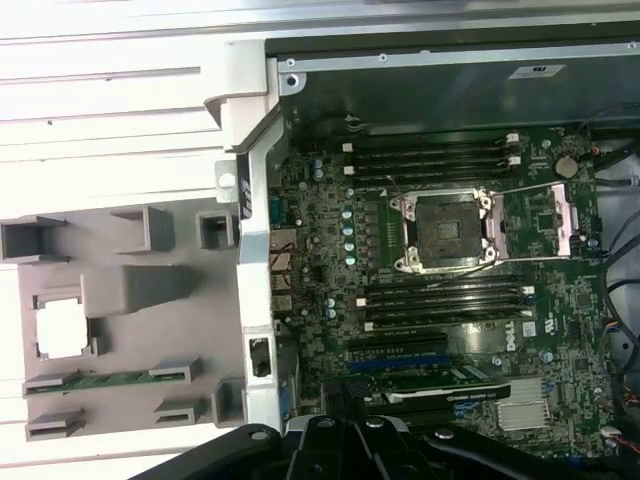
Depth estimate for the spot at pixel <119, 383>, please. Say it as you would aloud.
Thirty-four centimetres
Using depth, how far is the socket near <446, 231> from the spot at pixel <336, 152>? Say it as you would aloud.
Twelve centimetres
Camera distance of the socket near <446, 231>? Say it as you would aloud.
Thirty-six centimetres
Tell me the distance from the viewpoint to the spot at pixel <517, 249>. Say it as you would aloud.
Thirty-six centimetres
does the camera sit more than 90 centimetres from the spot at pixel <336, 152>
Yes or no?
No
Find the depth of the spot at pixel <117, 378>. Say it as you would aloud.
Thirty-five centimetres
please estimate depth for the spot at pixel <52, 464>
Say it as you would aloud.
Thirty-six centimetres
